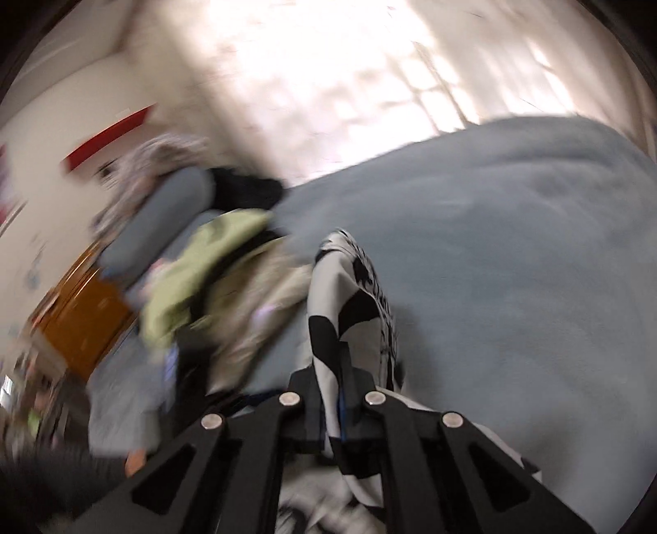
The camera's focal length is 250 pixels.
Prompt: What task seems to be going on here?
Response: The gripper seems to be picking up or handling a piece of cloth over a bed.

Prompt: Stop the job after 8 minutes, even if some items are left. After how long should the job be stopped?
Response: After 8 minutes.

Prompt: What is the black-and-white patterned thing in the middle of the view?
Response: It is a piece of fabric, possibly a garment, with a bold black-and-white pattern.

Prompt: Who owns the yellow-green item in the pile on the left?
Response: I can't tell who owns it from the photo.

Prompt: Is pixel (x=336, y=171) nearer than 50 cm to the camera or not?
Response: no

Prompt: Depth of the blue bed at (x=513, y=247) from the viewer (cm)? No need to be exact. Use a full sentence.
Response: The scene depth at the blue bed at (x=513, y=247) is 24 cm.

